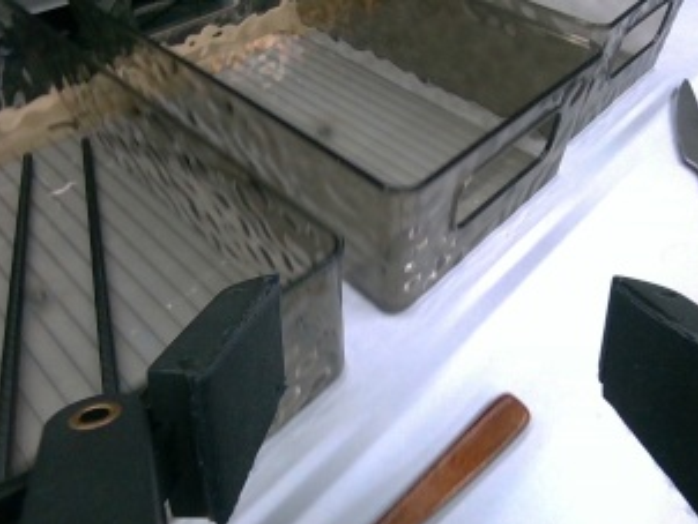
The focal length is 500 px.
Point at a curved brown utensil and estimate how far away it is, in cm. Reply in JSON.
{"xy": [495, 428], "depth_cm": 19.5}
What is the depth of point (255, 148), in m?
0.23
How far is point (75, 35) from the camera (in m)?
0.30
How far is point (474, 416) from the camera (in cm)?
20.4
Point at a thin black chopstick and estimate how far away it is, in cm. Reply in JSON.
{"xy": [3, 432], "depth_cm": 18.9}
